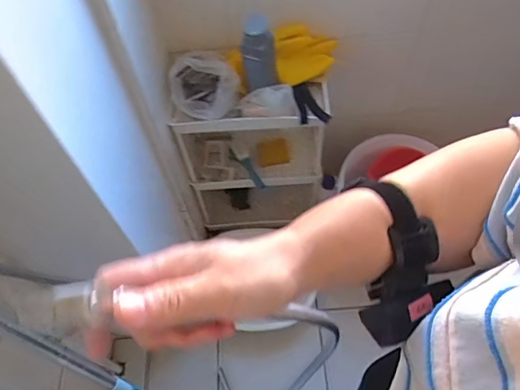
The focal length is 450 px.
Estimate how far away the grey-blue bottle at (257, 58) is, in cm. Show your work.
Endpoints: (254, 15), (262, 88)
True span ≈ 15.9 cm
Apparent span = sqrt((262 - 254)^2 + (88 - 15)^2) = 73 px
Distance from the camera = focal length * true span / apparent span = 450 * 15.9 / 73 = 98.0 cm
